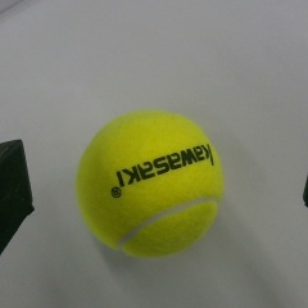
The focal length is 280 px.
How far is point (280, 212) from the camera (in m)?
0.156
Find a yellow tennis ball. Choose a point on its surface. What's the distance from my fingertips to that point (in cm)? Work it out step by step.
Where the fingertips would meet: at (169, 170), depth ≈ 11.2 cm
Yellow tennis ball: at (150, 182), depth ≈ 10.1 cm
Forward = object depth - fingertip depth = 10.1 - 11.2 = -1.1 cm
Right of the fingertips ≈ -0.7 cm
Down from the fingertips ≈ 0.4 cm
Total distance = √(forward² + right² + down²) = √((-1.1)² + (-0.7)² + 0.4²) = 1.4 cm
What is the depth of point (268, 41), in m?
0.189
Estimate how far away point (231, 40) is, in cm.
19.1
